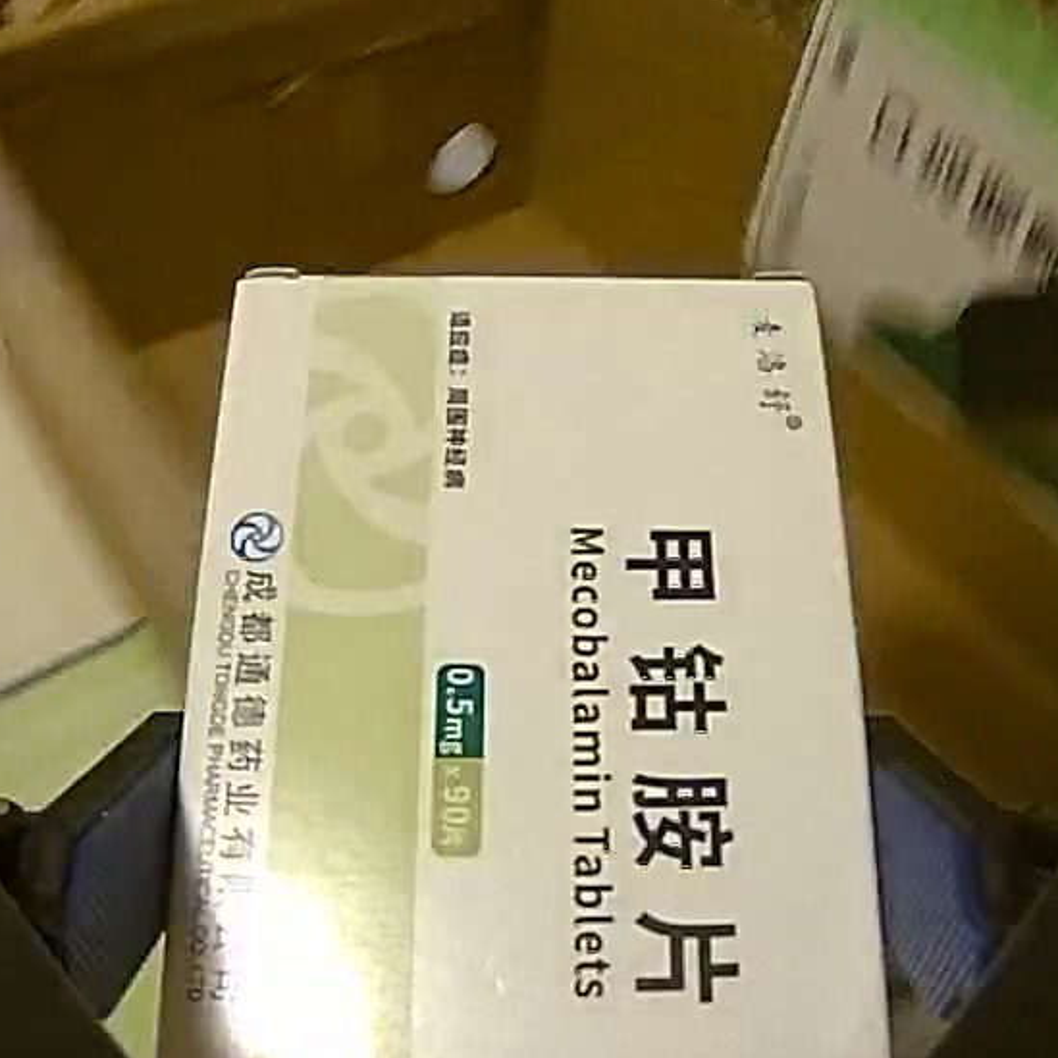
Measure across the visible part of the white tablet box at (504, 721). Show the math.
Actual size ≈ 6.4 cm
Opposite edges: (184, 717), (864, 726)
Apparent size = √((864 - 184)² + (726 - 717)²) = 680 px
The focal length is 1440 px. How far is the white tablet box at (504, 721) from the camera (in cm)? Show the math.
Distance = focal length · actual size / apparent size = 1440 · 6.4 / 680 = 13.6 cm
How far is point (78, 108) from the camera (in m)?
0.396
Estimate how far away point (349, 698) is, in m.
0.132
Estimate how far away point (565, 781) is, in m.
0.127
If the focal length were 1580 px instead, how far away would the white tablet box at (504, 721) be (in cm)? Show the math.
Distance = focal length · actual size / apparent size = 1580 · 6.4 / 680 = 14.9 cm
